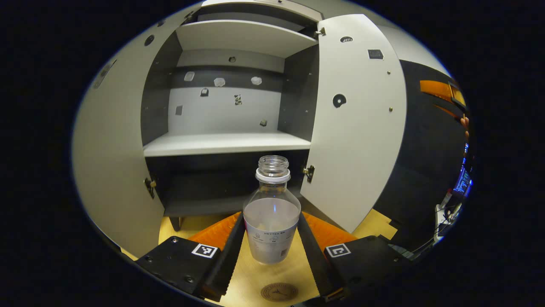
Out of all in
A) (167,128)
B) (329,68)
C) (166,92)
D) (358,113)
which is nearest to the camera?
(358,113)

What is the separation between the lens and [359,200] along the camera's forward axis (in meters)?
0.233

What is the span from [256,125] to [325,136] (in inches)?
12.69

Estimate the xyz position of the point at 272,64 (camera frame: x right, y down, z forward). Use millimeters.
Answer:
(4, -459, 472)

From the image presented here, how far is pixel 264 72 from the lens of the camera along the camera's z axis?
477 mm

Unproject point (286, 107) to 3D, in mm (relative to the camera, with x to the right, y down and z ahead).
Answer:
(60, -222, 512)

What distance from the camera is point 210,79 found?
1.352 feet

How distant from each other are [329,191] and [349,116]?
207 millimetres

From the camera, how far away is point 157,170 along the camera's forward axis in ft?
0.944

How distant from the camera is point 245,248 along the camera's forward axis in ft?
0.956

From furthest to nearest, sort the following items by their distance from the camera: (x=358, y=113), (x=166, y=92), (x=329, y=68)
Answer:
(x=166, y=92)
(x=329, y=68)
(x=358, y=113)

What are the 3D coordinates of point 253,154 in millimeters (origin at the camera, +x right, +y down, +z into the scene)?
(-76, -7, 563)

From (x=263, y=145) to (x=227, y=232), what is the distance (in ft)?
0.783

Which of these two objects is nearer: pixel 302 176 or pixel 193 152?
pixel 193 152

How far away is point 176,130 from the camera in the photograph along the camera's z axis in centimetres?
43.7

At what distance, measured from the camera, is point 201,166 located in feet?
1.607

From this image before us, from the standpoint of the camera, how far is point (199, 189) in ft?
1.197

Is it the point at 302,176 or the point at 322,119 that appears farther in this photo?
the point at 302,176

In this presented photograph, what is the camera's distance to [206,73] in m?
0.394

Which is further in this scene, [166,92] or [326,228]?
[166,92]

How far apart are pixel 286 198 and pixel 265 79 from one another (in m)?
0.558

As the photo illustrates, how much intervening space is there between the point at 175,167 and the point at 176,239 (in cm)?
50.0

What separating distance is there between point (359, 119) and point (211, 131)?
49.7 cm
